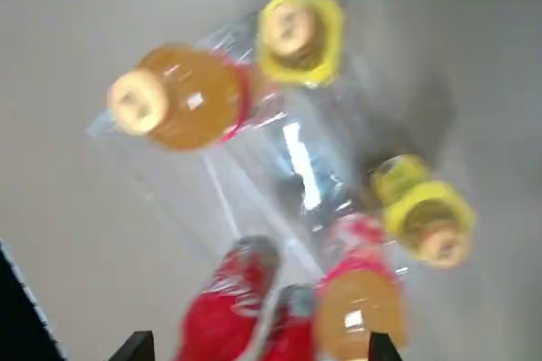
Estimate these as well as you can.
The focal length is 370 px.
* **lateral move to align with the slim red bottle @ [220, 320] (m; positive means right):** -0.034
* **the slim red bottle @ [220, 320] along-axis offset from the fingertips (m):** 0.076
* **EE-frame delta to the cap @ [138, 103] (m; positive means right and down and forward):** -0.064, -0.104, +0.036
